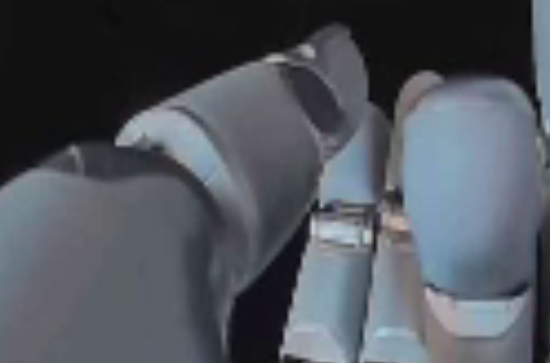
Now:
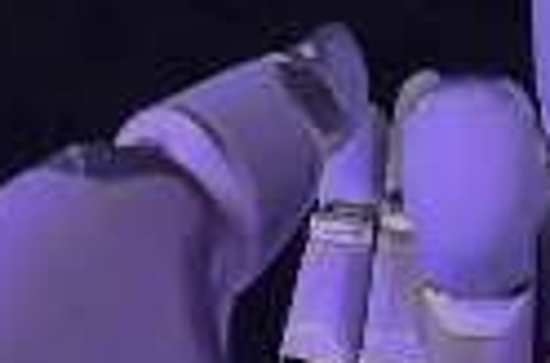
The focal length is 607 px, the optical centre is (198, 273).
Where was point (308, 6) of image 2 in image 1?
[307, 4]
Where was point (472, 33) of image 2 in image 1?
[472, 17]
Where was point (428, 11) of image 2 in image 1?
out of view
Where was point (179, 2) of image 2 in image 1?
out of view
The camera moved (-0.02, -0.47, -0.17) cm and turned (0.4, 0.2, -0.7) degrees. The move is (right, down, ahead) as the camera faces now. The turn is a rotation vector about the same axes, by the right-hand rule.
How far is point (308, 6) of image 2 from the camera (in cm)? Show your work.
Match in image 1: (307, 4)
Lens distortion: too large to triangulate
Depth ≈ 61.4 cm
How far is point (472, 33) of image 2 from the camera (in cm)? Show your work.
Match in image 1: (472, 17)
Lens distortion: too large to triangulate
Depth ≈ 56.7 cm
